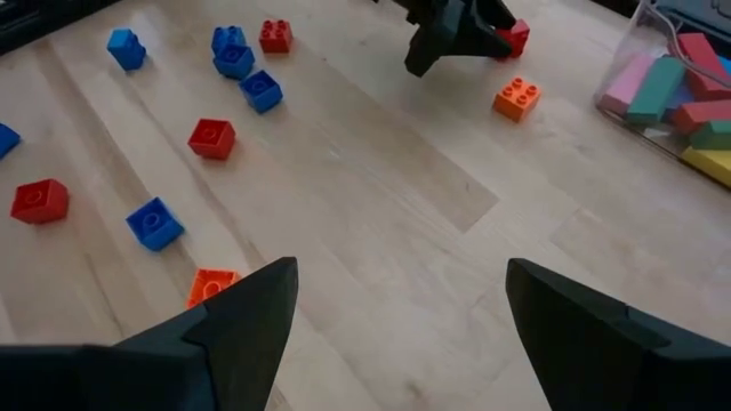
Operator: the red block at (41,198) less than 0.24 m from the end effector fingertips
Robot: No.
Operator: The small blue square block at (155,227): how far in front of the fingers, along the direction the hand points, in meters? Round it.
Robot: 0.19 m.
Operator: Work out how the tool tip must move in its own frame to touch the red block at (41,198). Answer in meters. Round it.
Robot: 0.31 m to the left, 0.05 m down, 0.22 m forward.
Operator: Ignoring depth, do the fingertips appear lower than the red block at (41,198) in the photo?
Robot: Yes.
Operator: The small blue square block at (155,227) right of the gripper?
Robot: No.
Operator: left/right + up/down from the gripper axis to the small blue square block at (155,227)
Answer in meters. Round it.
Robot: 0.19 m to the left, 0.07 m down.
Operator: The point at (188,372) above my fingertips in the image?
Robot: No.
